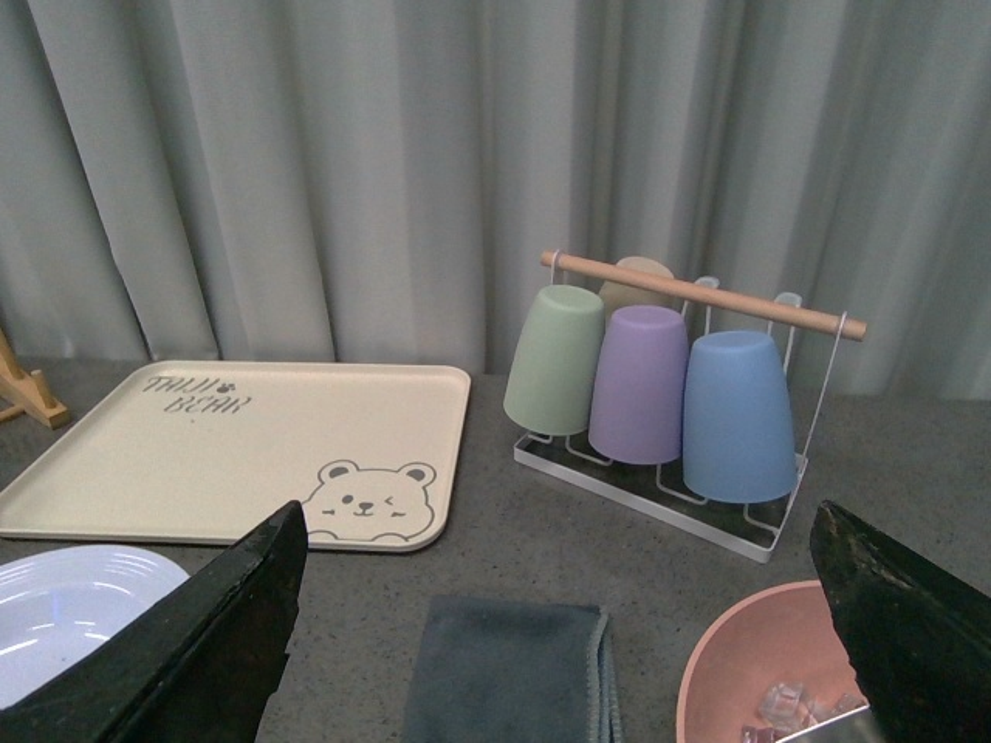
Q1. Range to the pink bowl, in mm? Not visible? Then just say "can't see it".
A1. 321 mm

